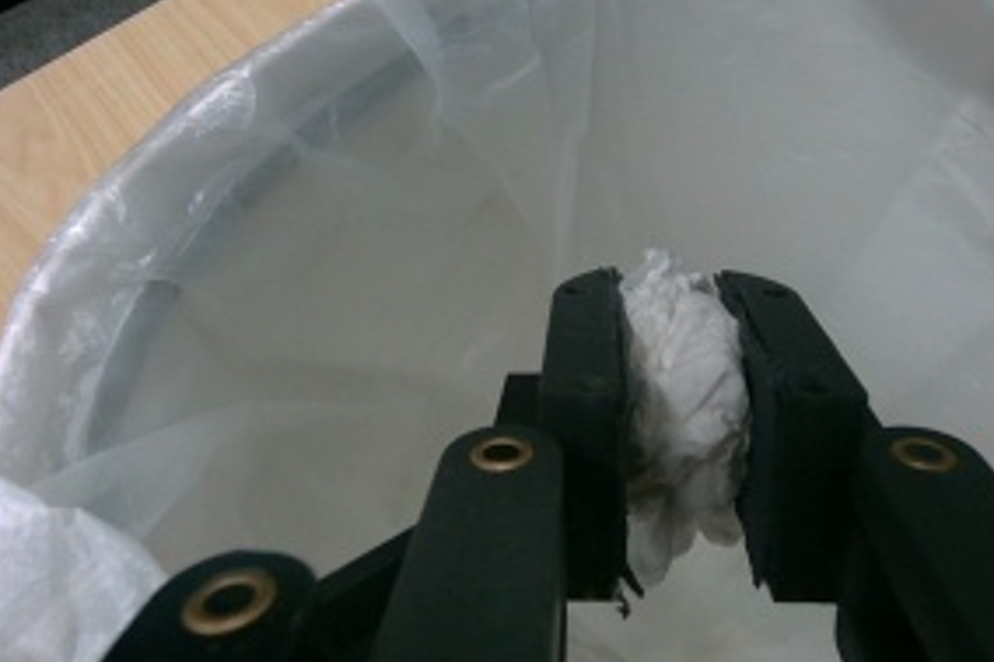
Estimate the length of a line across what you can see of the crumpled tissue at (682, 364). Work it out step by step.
Physical span: about 3.9 cm
Edge pixels: (679, 266), (690, 543)
Span in pixels = sqrt((690 - 679)^2 + (543 - 266)^2) = 277 px
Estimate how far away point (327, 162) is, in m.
0.135
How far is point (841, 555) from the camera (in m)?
0.081
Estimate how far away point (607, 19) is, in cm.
15.7
